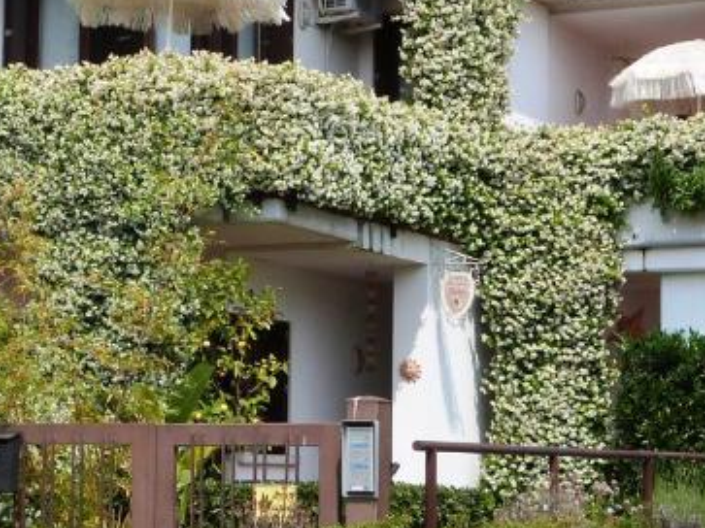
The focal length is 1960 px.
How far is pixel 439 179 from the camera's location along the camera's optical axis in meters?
20.5

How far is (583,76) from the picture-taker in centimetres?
2513

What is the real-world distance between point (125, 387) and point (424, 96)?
20.2ft

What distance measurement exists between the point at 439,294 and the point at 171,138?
3.96 metres

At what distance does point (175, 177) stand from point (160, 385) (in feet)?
7.17

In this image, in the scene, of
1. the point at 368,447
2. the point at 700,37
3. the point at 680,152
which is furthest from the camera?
the point at 700,37

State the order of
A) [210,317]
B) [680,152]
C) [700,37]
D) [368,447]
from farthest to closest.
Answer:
1. [700,37]
2. [680,152]
3. [210,317]
4. [368,447]

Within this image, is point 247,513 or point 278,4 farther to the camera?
point 278,4

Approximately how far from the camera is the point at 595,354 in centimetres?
2094

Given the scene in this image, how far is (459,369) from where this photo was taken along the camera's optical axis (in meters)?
21.0

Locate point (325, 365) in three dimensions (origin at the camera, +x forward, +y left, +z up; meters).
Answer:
(21.75, 0.30, -1.13)

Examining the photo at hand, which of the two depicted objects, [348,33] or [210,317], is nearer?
[210,317]

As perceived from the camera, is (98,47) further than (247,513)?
Yes

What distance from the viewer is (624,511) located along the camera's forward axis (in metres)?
13.8

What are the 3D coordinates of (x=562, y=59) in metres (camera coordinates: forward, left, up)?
(24.44, -2.61, 2.55)

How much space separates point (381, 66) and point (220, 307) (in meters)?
6.09

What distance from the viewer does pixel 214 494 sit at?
13.0 m

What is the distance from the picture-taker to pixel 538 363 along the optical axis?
20902 millimetres

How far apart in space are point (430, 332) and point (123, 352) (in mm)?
4475

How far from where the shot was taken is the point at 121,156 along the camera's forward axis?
18244 mm

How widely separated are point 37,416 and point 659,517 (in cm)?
445

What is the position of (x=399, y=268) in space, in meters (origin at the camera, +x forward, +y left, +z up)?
(20.97, -0.50, -0.05)

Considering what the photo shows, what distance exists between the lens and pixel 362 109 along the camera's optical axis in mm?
19367
